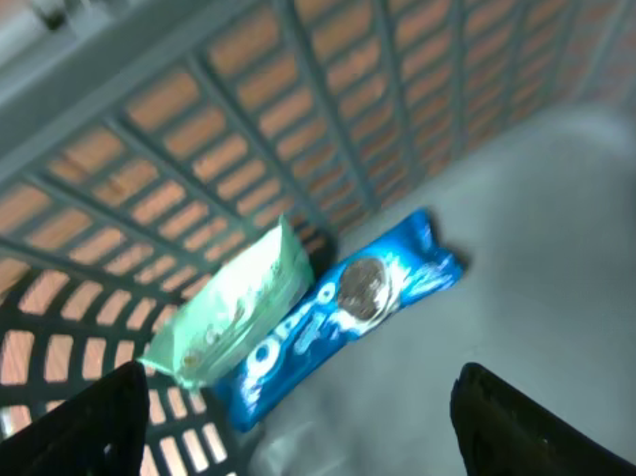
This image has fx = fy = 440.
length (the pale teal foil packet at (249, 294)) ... 112 mm.
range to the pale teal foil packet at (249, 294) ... 267 mm.
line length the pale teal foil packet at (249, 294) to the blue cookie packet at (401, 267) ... 103 mm.
